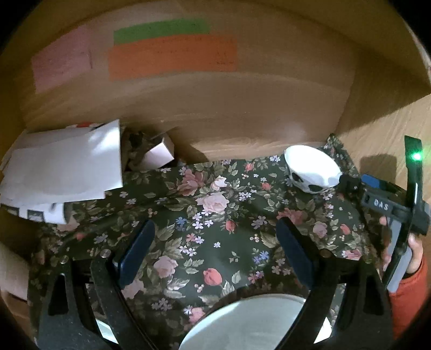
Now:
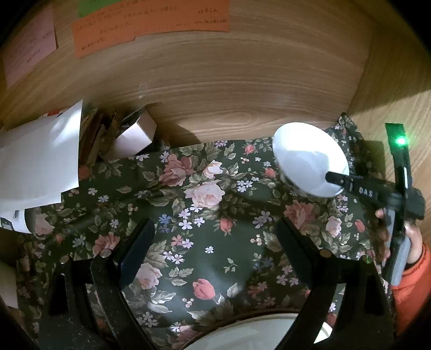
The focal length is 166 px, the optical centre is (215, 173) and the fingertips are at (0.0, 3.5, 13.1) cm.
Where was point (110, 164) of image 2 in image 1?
[142, 173]
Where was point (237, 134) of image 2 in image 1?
[239, 154]
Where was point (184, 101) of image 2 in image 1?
[198, 127]
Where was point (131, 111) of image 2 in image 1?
[155, 132]
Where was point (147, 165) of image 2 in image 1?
[169, 177]
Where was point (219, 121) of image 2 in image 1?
[225, 144]
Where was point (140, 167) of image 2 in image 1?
[164, 178]
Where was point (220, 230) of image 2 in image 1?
[226, 230]
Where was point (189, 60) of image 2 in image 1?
[203, 94]
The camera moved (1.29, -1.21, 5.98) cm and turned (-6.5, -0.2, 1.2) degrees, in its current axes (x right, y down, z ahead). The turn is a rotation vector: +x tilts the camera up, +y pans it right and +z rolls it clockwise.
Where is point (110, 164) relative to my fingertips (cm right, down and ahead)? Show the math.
Same point in image 1: (142, 173)
Lens distortion: too large to triangulate
Depth by eye ~ 15.7 cm
Right of the camera ~ -11.6 cm
Down from the camera ~ -1.0 cm
Offset = (right, down, depth) - fingertips = (-11.6, -1.0, 15.7) - (0.0, 3.5, 13.1) = (-11.6, -4.5, 2.6) cm
Between the fingers? no
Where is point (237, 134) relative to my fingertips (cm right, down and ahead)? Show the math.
Same point in image 1: (239, 154)
Lens distortion: small
With the camera's turn undone = (239, 154) rotated by (6.5, 0.2, -1.2) degrees = (239, 134)
Parallax in x = 239 - 237 = 2 px, too small to triangulate
Depth by eye ~ 30.3 cm
Right of the camera ~ 4.3 cm
Down from the camera ~ -7.4 cm
Offset = (right, down, depth) - fingertips = (4.3, -7.4, 30.3) - (0.0, 3.5, 13.1) = (4.3, -10.9, 17.2) cm
Between the fingers? no
